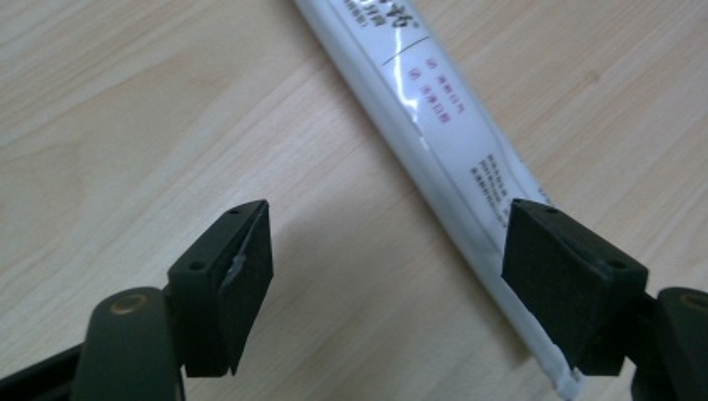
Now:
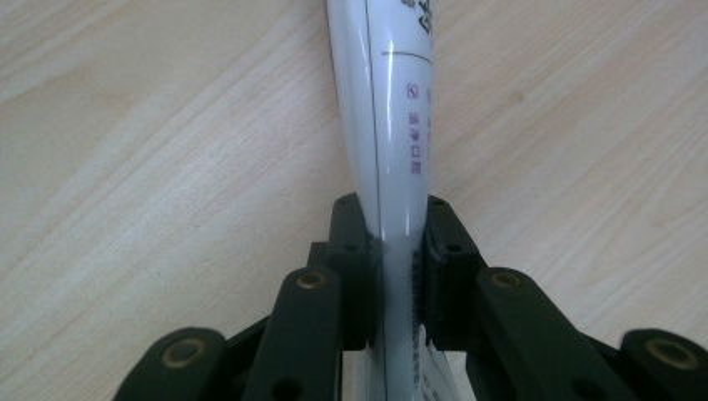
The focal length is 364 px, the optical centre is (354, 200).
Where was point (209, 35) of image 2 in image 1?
[297, 25]
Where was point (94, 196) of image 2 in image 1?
[184, 178]
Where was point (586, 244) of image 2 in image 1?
[682, 222]
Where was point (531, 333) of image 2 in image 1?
on the gripper
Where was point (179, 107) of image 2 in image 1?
[269, 90]
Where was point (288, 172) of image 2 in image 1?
[374, 152]
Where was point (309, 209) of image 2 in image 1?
[397, 188]
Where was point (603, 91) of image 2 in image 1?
[678, 68]
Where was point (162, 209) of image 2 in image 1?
[251, 190]
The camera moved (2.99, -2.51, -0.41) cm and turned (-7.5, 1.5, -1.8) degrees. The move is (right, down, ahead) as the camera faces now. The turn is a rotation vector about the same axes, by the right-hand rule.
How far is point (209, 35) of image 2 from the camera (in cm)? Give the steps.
Match in image 1: (297, 25)
Lens distortion: small
Without the rotation = (297, 25) rotated by (7.5, -1.5, 1.8) degrees = (289, -41)
Parallax in x = 289 − 209 = 80 px
Pixels from centre = 289 − 354 = -65 px
Depth = (focal length × move right − pixels from centre × move ahead) ÷ parallax = (364 × 2.99 − (-65) × (-0.41)) ÷ 80 = (1088.36 − 26.65) ÷ 80 = 1061.71 ÷ 80 = 13.3 cm
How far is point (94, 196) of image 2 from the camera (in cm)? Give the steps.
Match in image 1: (184, 178)
Lens distortion: small
Without the rotation = (184, 178) rotated by (7.5, -1.5, 1.8) degrees = (171, 123)
Parallax in x = 171 − 94 = 77 px
Pixels from centre = 171 − 354 = -183 px
Depth = (focal length × move right − pixels from centre × move ahead) ÷ parallax = (364 × 2.99 − (-183) × (-0.41)) ÷ 77 = (1088.36 − 75.03) ÷ 77 = 1013.33 ÷ 77 = 13.2 cm
